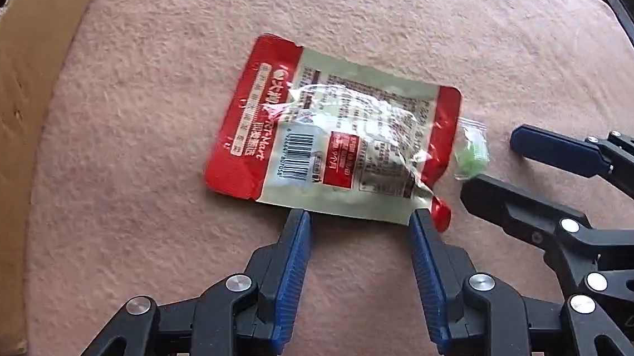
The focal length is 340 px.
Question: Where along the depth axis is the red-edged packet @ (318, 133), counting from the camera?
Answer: 134 millimeters

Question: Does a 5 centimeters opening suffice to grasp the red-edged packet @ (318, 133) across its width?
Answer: no

